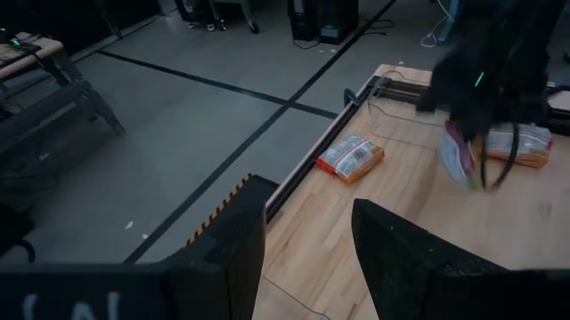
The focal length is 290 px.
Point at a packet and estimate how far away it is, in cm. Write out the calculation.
Position in the image: (349, 159)
Edges: (332, 173), (370, 141)
Size in the image = √((370 - 332)² + (173 - 141)²) = 50 px
Physical size ≈ 12.4 cm
Distance from the camera = focal length · physical size / size in the image = 290 · 12.4 / 50 = 71.9 cm
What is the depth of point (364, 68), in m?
2.59
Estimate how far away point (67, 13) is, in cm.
354.9
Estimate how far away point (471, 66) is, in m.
0.36
